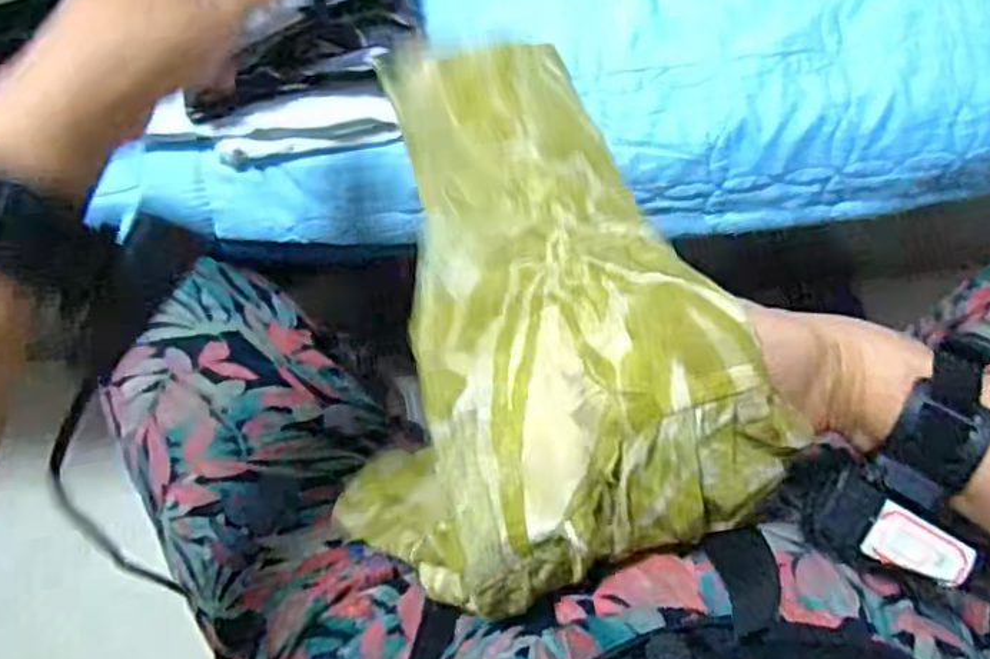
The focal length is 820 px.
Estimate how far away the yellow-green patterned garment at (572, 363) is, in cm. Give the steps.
Endpoints: (522, 42), (522, 614)
True size ~ 29.9 cm
Size in the image = 614 - 42 = 572 px
Depth = focal length * true size / size in the image = 820 * 29.9 / 572 = 42.9 cm
